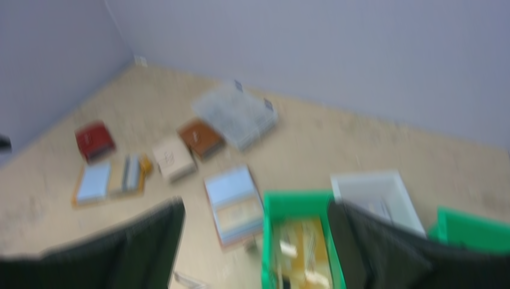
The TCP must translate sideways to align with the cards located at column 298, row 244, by 7.0 centimetres to the right.
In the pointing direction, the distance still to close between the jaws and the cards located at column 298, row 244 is 11.2 centimetres.
